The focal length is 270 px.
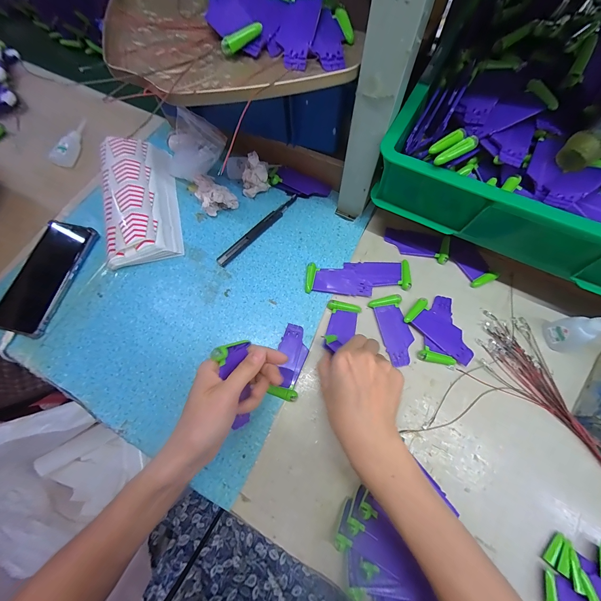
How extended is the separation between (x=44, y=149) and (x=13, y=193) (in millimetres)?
105

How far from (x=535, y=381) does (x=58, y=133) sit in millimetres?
821

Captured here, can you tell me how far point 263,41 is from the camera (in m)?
0.278

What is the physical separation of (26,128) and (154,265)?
1.317 ft

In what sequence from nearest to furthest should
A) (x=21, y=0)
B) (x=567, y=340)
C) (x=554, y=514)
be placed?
(x=554, y=514) → (x=567, y=340) → (x=21, y=0)

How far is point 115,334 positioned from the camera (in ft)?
1.183

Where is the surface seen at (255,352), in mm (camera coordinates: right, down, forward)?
(-45, 52, 274)

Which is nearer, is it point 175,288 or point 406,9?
point 406,9

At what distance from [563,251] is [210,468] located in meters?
0.454

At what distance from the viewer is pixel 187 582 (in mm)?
326

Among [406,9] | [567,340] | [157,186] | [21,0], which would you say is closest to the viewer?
[406,9]

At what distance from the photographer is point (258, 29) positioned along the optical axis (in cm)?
27.1

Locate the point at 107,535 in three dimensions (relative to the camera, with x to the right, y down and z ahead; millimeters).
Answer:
(-158, 193, 224)

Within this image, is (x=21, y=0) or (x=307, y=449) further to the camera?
(x=21, y=0)

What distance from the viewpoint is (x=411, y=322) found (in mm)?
350

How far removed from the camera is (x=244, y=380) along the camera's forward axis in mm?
252

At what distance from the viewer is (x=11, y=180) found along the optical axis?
42.5 centimetres

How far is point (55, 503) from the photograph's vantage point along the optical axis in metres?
0.530

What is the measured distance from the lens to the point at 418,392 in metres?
0.329

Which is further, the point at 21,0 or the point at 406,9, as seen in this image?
the point at 21,0

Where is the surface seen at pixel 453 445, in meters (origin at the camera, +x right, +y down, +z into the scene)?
(0.172, 0.164, 0.308)

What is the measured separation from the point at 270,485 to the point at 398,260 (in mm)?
327

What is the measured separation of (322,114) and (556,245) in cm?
30.3
